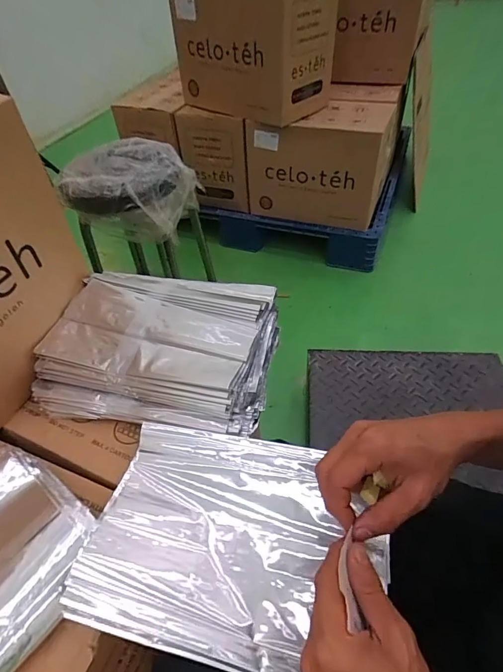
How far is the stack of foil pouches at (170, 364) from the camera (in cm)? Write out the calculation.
Opposite edges: (37, 345), (269, 370)
True size ≈ 33.5 cm
Size in pixels = √((269 - 37)² + (370 - 345)²) = 233 px
Focal length ≈ 390 px
Depth = focal length · true size / size in pixels = 390 · 33.5 / 233 = 56.1 cm
